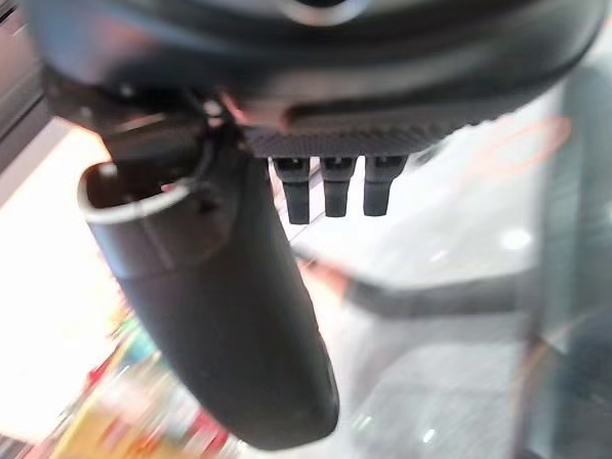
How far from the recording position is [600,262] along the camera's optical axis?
14.6 cm

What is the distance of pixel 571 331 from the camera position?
141 mm

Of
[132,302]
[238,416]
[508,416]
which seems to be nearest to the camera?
[132,302]

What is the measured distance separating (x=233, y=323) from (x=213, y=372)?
0.02 m

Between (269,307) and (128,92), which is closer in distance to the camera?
(128,92)

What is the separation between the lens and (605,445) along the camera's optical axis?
10.8 cm

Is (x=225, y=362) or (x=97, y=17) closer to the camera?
(x=97, y=17)

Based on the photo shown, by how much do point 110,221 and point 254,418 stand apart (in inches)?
2.80

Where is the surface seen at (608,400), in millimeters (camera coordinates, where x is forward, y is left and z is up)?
(116, -118, -67)

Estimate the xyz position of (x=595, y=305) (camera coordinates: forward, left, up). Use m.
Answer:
(0.138, -0.132, -0.035)

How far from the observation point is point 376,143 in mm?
65

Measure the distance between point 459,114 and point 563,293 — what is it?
15.4 cm

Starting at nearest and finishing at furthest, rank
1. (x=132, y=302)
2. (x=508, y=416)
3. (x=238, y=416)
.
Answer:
1. (x=132, y=302)
2. (x=238, y=416)
3. (x=508, y=416)

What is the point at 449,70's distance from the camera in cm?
4.6

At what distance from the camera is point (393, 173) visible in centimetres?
12.9

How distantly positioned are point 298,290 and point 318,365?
28 mm

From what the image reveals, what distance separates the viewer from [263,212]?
0.213 ft

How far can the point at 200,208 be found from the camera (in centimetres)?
5.5

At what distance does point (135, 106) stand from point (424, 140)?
0.05 m

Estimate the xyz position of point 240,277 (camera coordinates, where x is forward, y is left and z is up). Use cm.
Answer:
(6.4, 1.4, -1.0)

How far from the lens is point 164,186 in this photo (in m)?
0.06

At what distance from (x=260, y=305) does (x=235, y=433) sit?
5.4 centimetres

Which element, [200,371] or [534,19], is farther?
[200,371]
